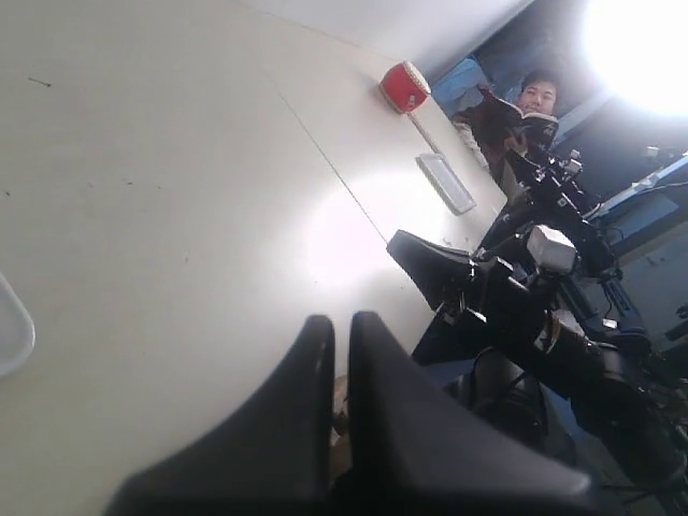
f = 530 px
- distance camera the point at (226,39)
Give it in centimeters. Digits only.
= 88.2
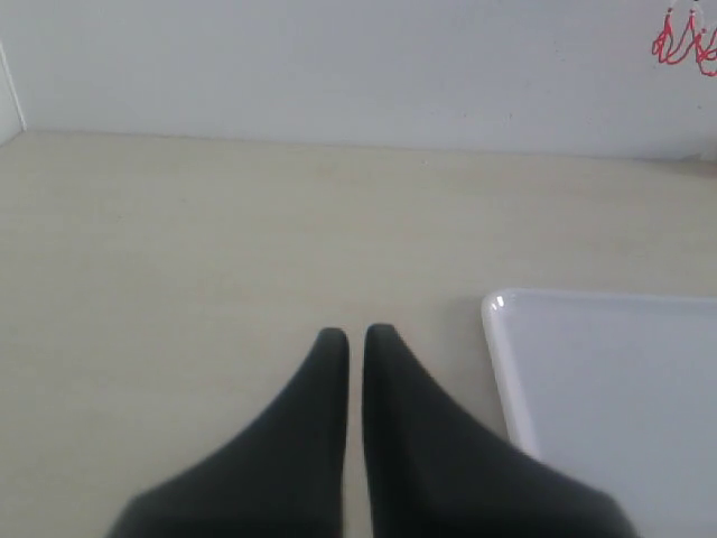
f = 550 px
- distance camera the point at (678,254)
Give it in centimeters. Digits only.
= 48.9
